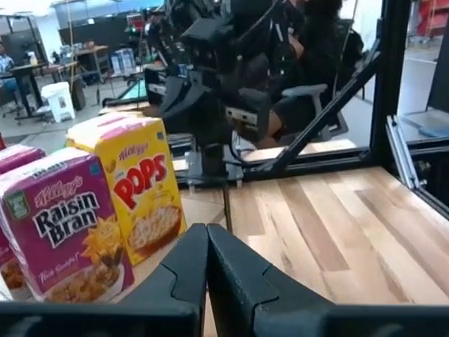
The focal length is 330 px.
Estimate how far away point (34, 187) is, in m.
0.21
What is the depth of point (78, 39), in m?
4.76
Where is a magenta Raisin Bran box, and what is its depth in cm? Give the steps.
Position in the image: (49, 196)
Opposite edges: (16, 253), (114, 212)
Size in the image = √((114 - 16)² + (253 - 212)²) = 106 px
True size ≈ 7.3 cm
Distance from the camera = focal length · true size / size in the image = 330 · 7.3 / 106 = 22.7 cm
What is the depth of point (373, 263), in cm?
45.9
